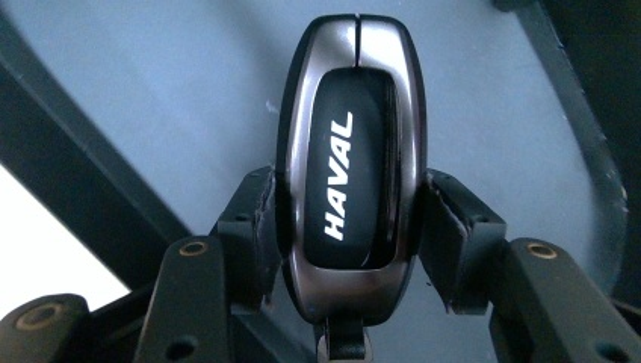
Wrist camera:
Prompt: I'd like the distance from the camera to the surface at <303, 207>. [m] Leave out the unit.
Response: 0.080

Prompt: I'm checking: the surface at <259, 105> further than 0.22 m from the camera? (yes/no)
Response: no

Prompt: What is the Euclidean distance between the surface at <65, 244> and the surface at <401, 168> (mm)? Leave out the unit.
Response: 113

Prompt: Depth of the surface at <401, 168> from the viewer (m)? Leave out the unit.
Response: 0.077

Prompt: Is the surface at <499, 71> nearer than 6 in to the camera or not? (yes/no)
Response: yes

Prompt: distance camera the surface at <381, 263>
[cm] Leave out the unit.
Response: 8.1

